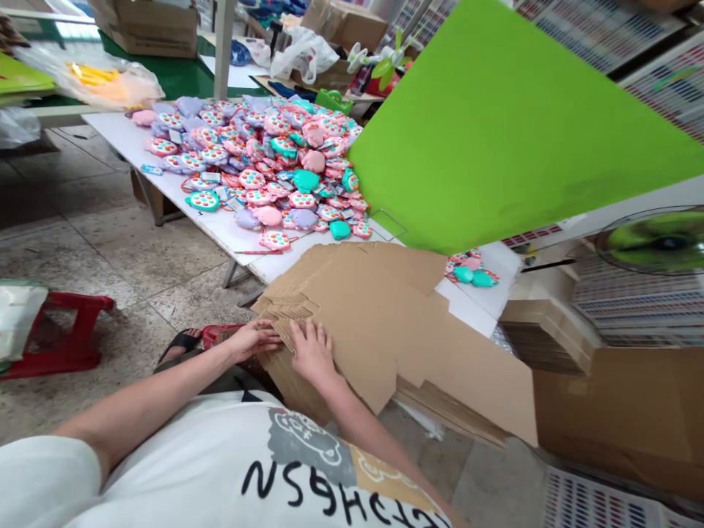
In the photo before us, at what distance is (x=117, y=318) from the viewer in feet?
2.84

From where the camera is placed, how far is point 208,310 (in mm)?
1094

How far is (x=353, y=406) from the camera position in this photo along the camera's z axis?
14.66 inches

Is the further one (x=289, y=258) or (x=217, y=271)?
(x=217, y=271)

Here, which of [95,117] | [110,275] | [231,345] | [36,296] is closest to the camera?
[231,345]

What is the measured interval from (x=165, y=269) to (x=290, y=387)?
1094 millimetres

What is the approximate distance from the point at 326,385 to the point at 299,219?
562 millimetres

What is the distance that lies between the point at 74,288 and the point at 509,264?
2113mm

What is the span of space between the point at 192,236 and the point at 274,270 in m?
0.98

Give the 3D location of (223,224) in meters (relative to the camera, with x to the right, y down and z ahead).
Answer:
(-0.381, -0.158, 0.603)

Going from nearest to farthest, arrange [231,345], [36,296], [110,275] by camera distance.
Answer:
[231,345] < [36,296] < [110,275]

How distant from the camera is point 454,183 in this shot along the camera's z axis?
2.322 feet

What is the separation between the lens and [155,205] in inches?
37.12

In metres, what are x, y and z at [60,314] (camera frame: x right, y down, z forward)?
(-1.320, 0.312, 0.747)

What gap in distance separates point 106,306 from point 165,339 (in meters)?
0.35

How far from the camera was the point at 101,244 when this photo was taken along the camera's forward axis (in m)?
0.92

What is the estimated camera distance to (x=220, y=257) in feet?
4.03

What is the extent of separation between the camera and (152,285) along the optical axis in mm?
999

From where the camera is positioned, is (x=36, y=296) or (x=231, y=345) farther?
(x=36, y=296)

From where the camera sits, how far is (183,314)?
1.01m

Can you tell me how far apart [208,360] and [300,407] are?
0.27 metres

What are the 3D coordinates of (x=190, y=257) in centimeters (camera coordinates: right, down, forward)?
(-94.3, -4.9, 115.3)

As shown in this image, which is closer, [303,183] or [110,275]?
[303,183]
